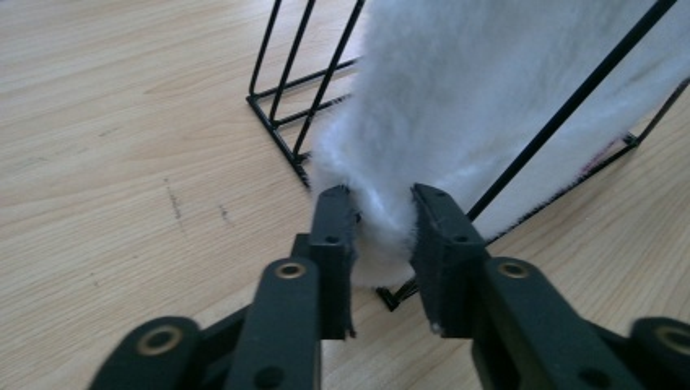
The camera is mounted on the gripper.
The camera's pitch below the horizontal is 55 deg.
